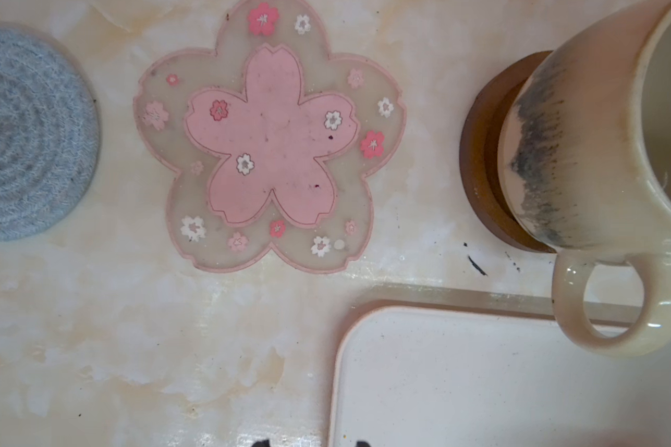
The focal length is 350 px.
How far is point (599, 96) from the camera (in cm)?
12.3
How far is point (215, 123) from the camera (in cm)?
20.1
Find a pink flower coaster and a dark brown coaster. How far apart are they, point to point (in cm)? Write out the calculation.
Pink flower coaster: pixel (271, 120), depth ≈ 20.3 cm
Dark brown coaster: pixel (483, 124), depth ≈ 20.1 cm
Gap across the image ≈ 12.2 cm
Depth gap = 20.3 - 20.1 = 0.2 cm
Straight-line distance = √(gap across the image² + depth gap²) = √(12.2² + 0.2²) = 12.2 cm
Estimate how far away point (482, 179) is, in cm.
20.2
